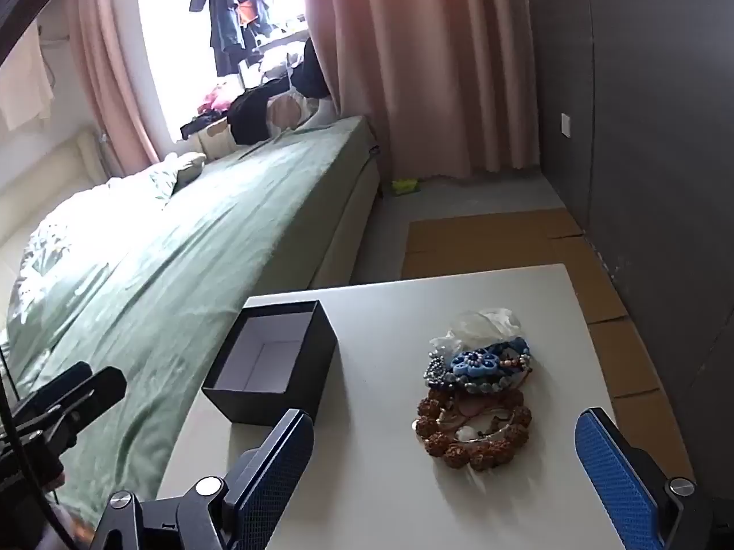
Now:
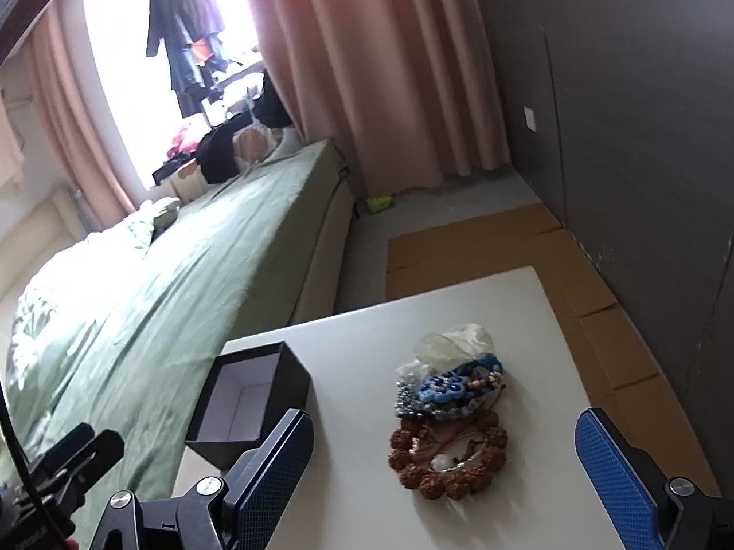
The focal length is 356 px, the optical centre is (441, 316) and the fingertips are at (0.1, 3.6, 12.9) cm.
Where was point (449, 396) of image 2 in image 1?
[482, 371]
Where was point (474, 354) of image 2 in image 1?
[506, 336]
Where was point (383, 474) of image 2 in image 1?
[406, 441]
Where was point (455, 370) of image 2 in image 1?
[487, 349]
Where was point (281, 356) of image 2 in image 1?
[314, 314]
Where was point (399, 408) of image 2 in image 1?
[430, 378]
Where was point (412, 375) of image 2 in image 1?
[444, 348]
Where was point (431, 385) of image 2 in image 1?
[465, 359]
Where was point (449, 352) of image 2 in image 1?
[483, 330]
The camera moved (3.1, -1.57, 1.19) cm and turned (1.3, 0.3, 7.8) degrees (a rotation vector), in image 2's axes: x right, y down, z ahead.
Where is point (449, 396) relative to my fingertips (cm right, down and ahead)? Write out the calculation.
Same point in image 1: (482, 371)
Lens distortion: small
With the camera's turn undone = (482, 371) rotated by (-1.3, -0.3, -7.8) degrees = (488, 373)
Disparity in x = 488 - 449 = 39 px
Pixels from centre = 488 - 441 = 47 px
Depth = (focal length × move right - pixels from centre × move ahead) / disparity = (356 × 3.1 - 47 × 1.19) / 39 = (1103.6 - 55.93) / 39 = 1047.67 / 39 = 26.9 cm
Right of the camera = (x - centre x) × depth / focal length = (449 - 441) × 26.9 / 356 = 0.6 cm
Down from the camera = (y - centre y) × depth / focal length = (396 - 316) × 26.9 / 356 = 6.0 cm
From the fingertips = (right, down, depth) - fingertips = (0.6, 6.0, 26.9) - (0.1, 3.6, 12.9) = (0.5, 2.4, 14.0) cm
Is that point where the fingertips would close? no
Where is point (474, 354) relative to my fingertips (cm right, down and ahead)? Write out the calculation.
Same point in image 1: (506, 336)
Lens distortion: small
With the camera's turn undone = (506, 336) rotated by (-1.3, -0.3, -7.8) degrees = (507, 335)
Disparity in x = 507 - 474 = 33 px
Pixels from centre = 507 - 441 = 66 px
Depth = (focal length × move right - pixels from centre × move ahead) / disparity = (356 × 3.1 - 66 × 1.19) / 33 = (1103.6 - 78.54) / 33 = 1025.06 / 33 = 31.1 cm
Right of the camera = (x - centre x) × depth / focal length = (474 - 441) × 31.1 / 356 = 2.9 cm
Down from the camera = (y - centre y) × depth / focal length = (354 - 316) × 31.1 / 356 = 3.3 cm
From the fingertips = (right, down, depth) - fingertips = (2.9, 3.3, 31.1) - (0.1, 3.6, 12.9) = (2.8, -0.3, 18.2) cm
Is that point where the fingertips would close? no
